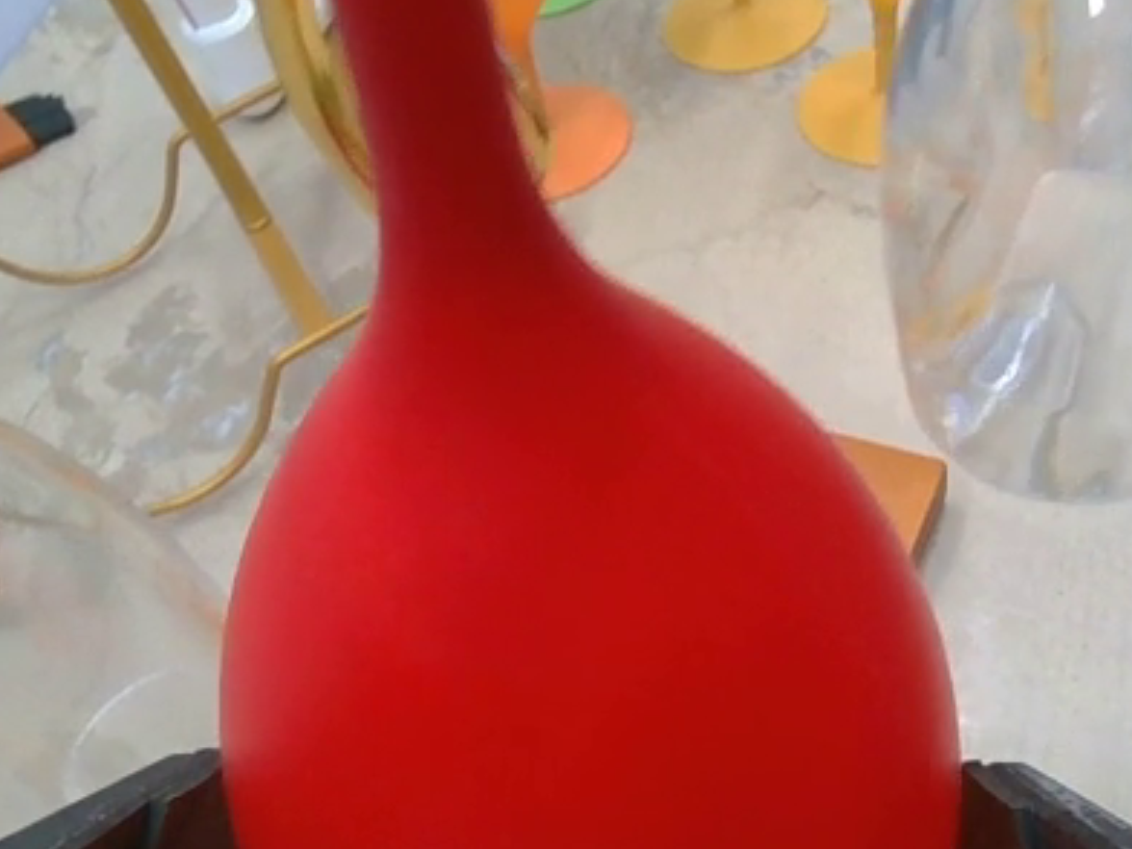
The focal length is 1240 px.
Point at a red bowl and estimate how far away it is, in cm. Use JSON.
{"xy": [581, 746], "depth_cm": 10.0}
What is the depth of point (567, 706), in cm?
9.9
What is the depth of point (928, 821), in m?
0.12
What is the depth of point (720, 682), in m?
0.10
